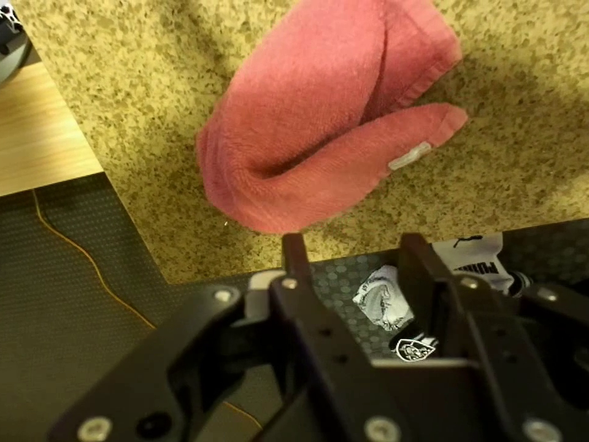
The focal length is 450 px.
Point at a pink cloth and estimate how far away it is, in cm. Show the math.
Pixel: (311, 124)
Edges: (205, 188), (443, 22)
Apparent span = √((443 - 205)² + (188 - 22)²) = 290 px
Physical span ≈ 17.7 cm
Depth = focal length · physical span / apparent span = 450 · 17.7 / 290 = 27.5 cm
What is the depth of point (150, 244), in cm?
40.7
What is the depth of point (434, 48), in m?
0.278
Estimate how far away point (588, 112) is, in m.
0.299
